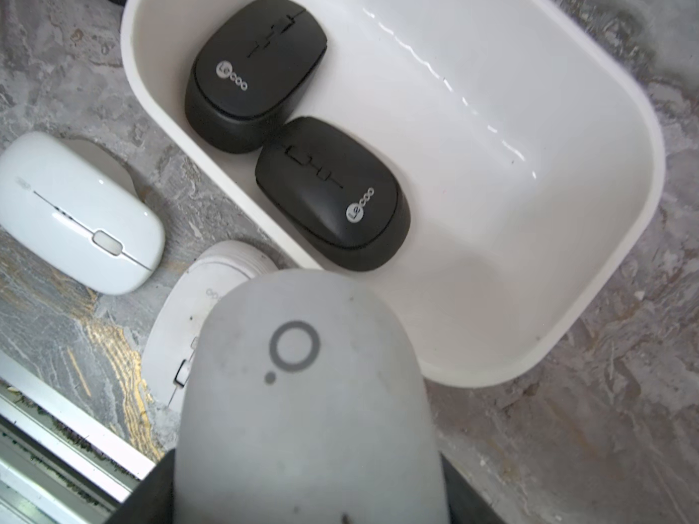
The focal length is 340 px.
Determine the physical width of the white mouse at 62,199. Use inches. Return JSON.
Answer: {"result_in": 3}
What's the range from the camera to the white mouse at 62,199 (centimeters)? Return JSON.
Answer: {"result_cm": 19}
